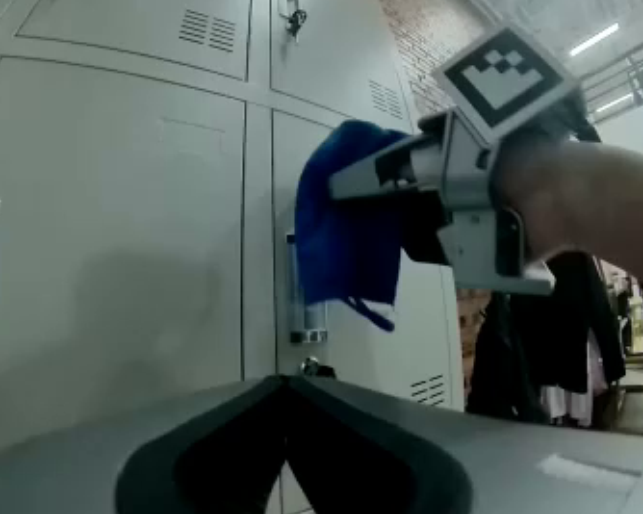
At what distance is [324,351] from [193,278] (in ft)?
0.47

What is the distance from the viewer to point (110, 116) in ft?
0.66

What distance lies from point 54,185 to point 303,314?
0.24 m

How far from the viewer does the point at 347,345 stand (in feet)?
0.96

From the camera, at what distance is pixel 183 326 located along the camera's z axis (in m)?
0.21

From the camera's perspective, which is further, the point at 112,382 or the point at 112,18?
the point at 112,18

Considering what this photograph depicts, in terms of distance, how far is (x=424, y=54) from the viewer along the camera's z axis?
6.739 ft

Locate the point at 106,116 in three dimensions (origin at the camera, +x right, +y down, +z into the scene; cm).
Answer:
(-18.8, -12.4, 20.0)

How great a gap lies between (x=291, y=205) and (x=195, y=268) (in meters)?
0.12

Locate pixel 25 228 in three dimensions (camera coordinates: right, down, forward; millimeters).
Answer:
(-218, -19, 153)

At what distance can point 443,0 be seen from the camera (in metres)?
2.93

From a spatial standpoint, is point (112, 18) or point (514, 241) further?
point (112, 18)

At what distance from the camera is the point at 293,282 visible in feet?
0.90

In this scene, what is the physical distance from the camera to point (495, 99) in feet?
0.46

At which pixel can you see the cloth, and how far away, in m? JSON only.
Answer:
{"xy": [345, 230], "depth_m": 0.234}

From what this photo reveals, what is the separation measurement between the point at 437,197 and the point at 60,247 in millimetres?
282

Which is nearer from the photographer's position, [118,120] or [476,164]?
[476,164]

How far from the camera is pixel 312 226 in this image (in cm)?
23.9
